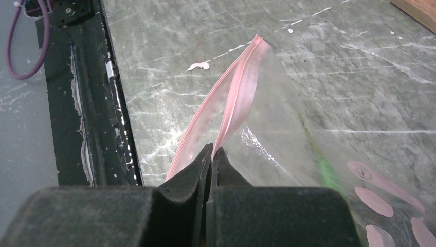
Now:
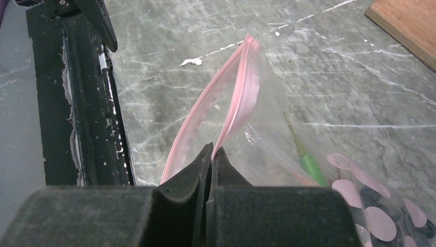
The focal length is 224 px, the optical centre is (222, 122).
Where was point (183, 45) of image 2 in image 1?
[189, 48]
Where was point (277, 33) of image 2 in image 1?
[290, 30]
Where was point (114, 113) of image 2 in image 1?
[123, 123]
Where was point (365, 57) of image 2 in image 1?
[392, 52]
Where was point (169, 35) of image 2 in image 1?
[175, 39]
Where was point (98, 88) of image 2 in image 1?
[106, 98]
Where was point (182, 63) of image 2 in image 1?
[189, 67]
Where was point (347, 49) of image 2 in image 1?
[371, 44]
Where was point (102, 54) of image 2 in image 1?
[109, 62]
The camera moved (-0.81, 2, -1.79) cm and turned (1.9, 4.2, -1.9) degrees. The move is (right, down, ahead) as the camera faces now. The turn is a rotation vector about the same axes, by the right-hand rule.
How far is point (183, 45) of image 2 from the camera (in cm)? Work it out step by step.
Same point in image 1: (189, 48)
Lens distortion: small
Without the rotation = (189, 48) rotated by (-1.9, -4.2, 1.9) degrees = (175, 54)
Disparity in y = 54 − 45 = 9 px, too small to triangulate
Depth by eye ≈ 34.6 cm
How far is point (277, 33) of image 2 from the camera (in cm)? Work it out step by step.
Same point in image 1: (290, 30)
Lens distortion: small
Without the rotation = (290, 30) rotated by (-1.9, -4.2, 1.9) degrees = (274, 42)
Disparity in y = 42 − 33 = 9 px, too small to triangulate
Depth by eye ≈ 33.1 cm
